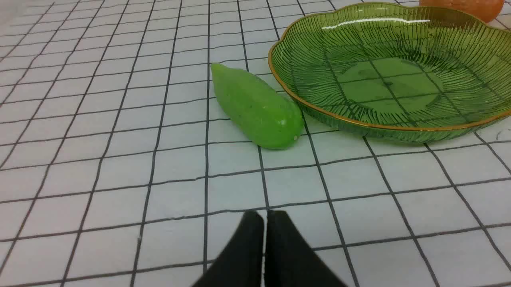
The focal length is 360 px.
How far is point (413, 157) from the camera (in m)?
0.305
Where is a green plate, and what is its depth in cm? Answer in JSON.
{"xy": [383, 79], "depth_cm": 39.6}
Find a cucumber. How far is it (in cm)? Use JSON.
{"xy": [257, 108], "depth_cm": 30.5}
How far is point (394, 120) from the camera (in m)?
0.339
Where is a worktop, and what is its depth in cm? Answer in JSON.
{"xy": [119, 159], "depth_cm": 32.8}
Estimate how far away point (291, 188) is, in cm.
28.9
